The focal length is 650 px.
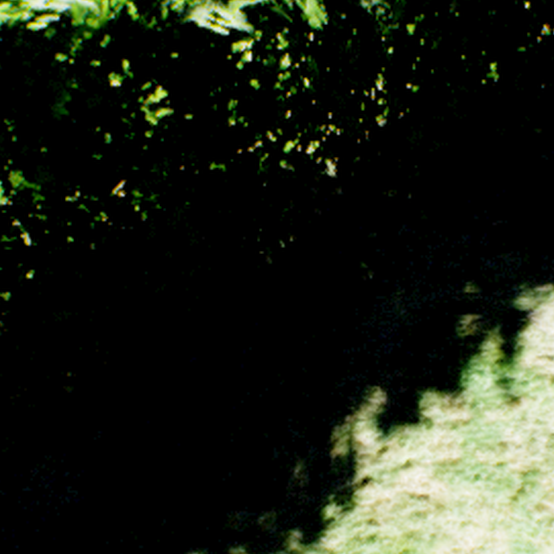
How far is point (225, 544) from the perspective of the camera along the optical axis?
356 centimetres

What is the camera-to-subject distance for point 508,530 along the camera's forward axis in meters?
3.32

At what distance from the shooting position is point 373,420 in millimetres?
4100

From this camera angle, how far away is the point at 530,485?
3.53 m

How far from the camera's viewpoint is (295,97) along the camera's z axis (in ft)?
16.8

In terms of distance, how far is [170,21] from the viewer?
449 cm

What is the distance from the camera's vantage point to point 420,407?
13.5 feet

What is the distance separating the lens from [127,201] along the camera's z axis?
4.67 m
